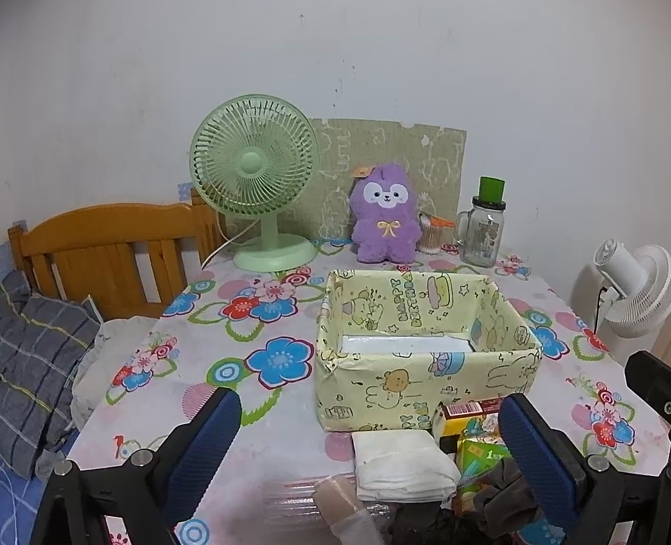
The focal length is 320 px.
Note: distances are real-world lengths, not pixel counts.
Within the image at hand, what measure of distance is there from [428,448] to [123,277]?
2.986 feet

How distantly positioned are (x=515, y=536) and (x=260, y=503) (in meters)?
0.21

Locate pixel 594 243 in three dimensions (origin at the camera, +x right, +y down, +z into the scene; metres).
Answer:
(0.763, -0.106, 0.730)

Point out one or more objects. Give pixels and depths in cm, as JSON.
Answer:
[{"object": "folded white cloth", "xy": [402, 465], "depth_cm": 19.7}, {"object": "yellow cartoon-print box", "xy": [417, 379], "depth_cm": 23.4}, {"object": "green lid", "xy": [492, 190], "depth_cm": 57.0}, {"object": "wooden bed headboard", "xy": [104, 249], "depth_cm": 75.2}, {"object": "white floor fan", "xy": [631, 291], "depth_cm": 57.7}, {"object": "purple plush toy", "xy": [386, 220], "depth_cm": 61.7}]

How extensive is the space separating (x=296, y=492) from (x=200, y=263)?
0.70m

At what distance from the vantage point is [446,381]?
237 mm

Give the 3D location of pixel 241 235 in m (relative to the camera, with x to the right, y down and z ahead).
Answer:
(-0.231, -0.091, 0.766)

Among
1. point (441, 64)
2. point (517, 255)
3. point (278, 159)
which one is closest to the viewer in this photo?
point (278, 159)

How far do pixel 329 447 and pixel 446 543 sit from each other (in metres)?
0.14

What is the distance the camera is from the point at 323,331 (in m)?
0.26

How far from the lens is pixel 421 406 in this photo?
0.25 metres

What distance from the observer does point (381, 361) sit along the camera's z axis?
22.9cm

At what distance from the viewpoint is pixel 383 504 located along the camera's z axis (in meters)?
0.19

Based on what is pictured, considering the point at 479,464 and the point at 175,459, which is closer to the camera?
the point at 175,459

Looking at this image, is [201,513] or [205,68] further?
[205,68]

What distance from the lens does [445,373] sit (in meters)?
0.23

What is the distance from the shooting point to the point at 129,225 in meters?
0.72

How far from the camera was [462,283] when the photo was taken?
1.190 feet
